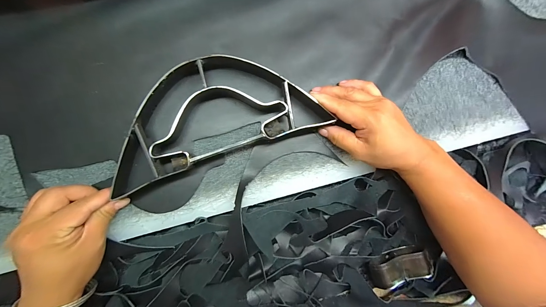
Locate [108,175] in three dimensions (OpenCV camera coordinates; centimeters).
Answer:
(-19.8, 2.6, 28.6)

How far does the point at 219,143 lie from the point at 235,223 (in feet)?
0.33

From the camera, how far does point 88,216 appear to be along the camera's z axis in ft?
0.81

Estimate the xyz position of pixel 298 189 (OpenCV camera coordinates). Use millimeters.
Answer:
(33, 47, 311)

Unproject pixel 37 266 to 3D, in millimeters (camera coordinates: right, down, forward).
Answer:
(-214, 102, 216)

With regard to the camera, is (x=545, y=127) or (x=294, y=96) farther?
(x=545, y=127)

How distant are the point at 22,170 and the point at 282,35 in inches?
13.74

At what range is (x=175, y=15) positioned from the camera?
0.29 metres

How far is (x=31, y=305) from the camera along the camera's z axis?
22.5 centimetres

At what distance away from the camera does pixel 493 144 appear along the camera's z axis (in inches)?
15.29

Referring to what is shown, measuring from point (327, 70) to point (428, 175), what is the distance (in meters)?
0.18

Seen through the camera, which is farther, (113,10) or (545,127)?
(545,127)

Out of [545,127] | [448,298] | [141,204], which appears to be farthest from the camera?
[545,127]

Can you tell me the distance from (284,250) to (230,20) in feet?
1.02

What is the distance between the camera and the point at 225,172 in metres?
0.30

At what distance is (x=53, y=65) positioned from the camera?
0.924 feet

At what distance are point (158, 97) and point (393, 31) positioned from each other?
1.078 feet

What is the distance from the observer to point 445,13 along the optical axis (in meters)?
0.34

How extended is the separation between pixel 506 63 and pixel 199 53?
443 millimetres

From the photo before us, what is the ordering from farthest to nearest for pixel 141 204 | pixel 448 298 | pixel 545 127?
pixel 545 127, pixel 448 298, pixel 141 204

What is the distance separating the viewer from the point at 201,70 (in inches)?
10.68

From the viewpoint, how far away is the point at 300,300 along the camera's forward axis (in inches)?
12.32
